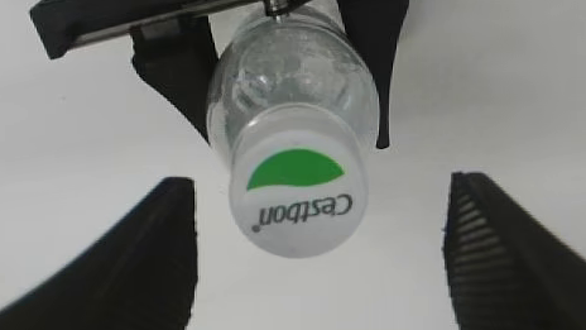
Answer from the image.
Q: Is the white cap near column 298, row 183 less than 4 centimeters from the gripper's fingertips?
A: yes
